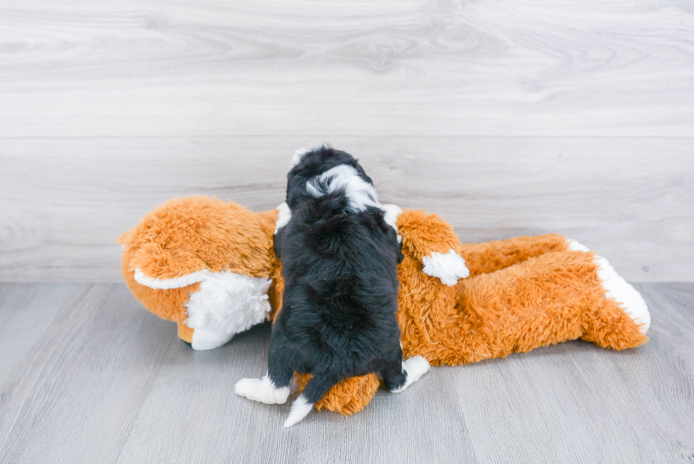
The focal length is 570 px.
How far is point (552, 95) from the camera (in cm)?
77.7
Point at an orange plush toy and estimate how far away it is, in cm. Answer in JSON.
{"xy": [433, 290], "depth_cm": 68.0}
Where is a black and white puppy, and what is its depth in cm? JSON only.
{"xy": [333, 286], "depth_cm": 58.9}
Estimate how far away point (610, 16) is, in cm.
74.4
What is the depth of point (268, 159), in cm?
80.5
